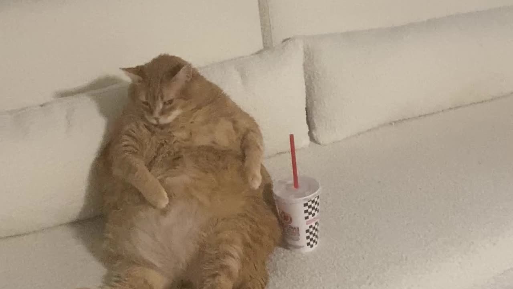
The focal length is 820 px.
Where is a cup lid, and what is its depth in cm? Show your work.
Position in the image: (298, 193)
Edge pixels: (274, 192), (320, 186)
Size in pixels = √((320 - 274)² + (192 - 186)²) = 46 px
True size ≈ 9.3 cm
Distance from the camera = focal length × true size / size in pixels = 820 × 9.3 / 46 = 165.8 cm
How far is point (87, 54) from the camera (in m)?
1.896
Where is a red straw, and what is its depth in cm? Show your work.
Position in the image: (294, 161)
Edge pixels: (291, 133), (296, 188)
Size in pixels = √((296 - 291)² + (188 - 133)²) = 55 px
True size ≈ 11.0 cm
Distance from the camera = focal length × true size / size in pixels = 820 × 11.0 / 55 = 164.0 cm
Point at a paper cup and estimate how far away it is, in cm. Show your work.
Position in the image: (299, 212)
Edge pixels: (298, 177), (303, 251)
Size in pixels = √((303 - 298)² + (251 - 177)²) = 74 px
True size ≈ 15.0 cm
Distance from the camera = focal length × true size / size in pixels = 820 × 15.0 / 74 = 166.2 cm
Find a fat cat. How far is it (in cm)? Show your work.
Position in the image: (190, 182)
Edge pixels: (162, 55), (201, 287)
Size in pixels = √((201 - 162)² + (287 - 55)²) = 235 px
True size ≈ 48.2 cm
Distance from the camera = focal length × true size / size in pixels = 820 × 48.2 / 235 = 168.2 cm
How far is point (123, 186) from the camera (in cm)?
173.2
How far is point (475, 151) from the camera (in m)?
1.977
